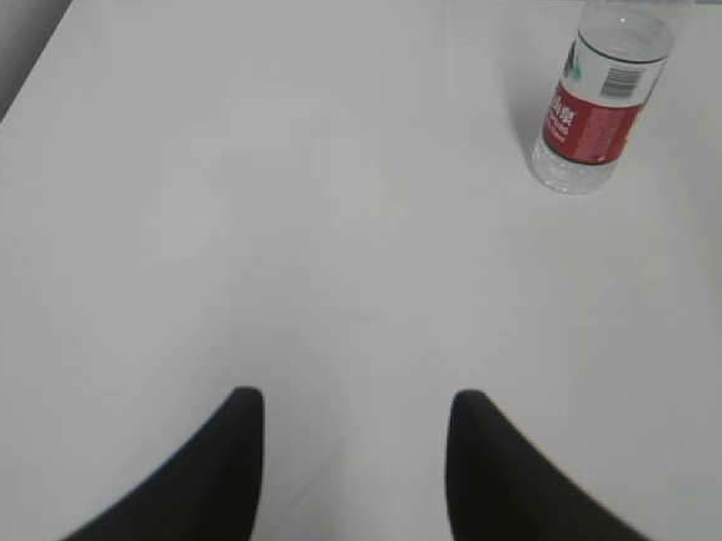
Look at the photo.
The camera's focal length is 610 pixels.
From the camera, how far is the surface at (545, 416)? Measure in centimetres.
It's roughly 35.7cm from the lens.

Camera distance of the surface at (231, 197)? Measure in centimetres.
Somewhere near 45.9cm.

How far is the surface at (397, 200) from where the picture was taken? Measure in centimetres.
I'd say 46.3cm.

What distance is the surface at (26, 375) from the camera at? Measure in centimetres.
36.2cm or so.

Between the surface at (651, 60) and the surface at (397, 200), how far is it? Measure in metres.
About 0.188m, straight-line.

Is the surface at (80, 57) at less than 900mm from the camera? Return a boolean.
True

